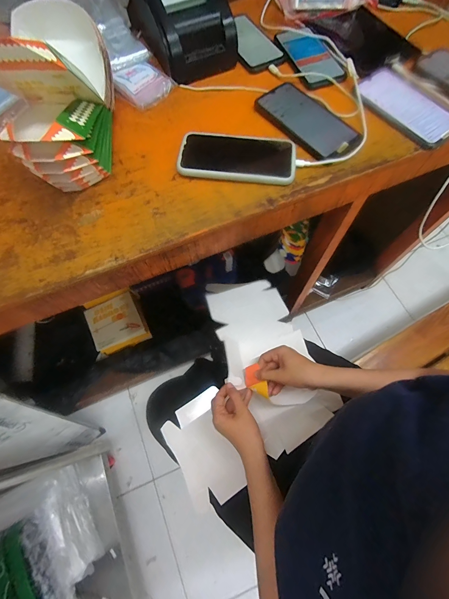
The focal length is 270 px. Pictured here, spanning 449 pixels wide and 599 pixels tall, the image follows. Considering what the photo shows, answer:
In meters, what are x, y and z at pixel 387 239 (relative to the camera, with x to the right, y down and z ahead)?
(0.669, -0.245, 1.125)

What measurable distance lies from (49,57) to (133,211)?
0.173m

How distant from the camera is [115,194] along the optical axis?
40.5 centimetres

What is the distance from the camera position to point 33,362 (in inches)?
39.73

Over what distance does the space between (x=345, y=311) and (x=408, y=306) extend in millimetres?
301

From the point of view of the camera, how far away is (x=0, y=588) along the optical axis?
0.585 m

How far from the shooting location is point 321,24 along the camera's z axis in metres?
0.549

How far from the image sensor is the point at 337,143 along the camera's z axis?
41.4 cm

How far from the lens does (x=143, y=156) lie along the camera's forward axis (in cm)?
43.2

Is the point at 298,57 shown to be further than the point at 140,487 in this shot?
No

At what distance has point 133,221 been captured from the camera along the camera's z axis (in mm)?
385

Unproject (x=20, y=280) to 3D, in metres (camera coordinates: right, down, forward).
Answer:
(-0.265, -0.024, 0.356)

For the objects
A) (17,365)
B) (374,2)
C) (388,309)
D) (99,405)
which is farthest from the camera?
(388,309)

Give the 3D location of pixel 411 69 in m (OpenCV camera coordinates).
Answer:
(0.317, -0.388, 0.463)

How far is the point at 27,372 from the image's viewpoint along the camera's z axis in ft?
3.262

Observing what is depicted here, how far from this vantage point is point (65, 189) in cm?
41.0

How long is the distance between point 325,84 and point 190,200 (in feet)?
1.093

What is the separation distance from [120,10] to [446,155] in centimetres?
66.3

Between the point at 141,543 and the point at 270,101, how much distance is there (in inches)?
51.35

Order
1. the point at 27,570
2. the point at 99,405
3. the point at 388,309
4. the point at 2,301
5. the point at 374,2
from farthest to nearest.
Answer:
the point at 388,309
the point at 99,405
the point at 27,570
the point at 374,2
the point at 2,301

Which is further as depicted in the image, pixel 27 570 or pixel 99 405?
pixel 99 405

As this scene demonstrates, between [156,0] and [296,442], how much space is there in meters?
0.765

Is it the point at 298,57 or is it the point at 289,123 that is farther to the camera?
the point at 298,57
